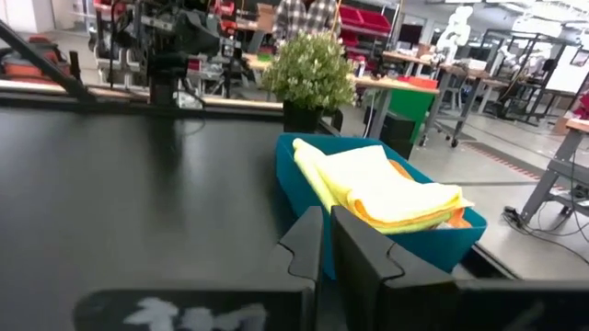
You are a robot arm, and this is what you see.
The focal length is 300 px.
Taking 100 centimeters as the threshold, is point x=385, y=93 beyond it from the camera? Yep.
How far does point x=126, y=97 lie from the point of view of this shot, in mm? Approx. 639 millimeters.
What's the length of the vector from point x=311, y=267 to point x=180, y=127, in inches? Approx. 23.3 inches.
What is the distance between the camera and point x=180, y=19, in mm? Approx. 458 millimeters.
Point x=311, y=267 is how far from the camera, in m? Approx. 0.063 meters.
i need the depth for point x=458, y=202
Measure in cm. Approx. 28.9 centimeters.
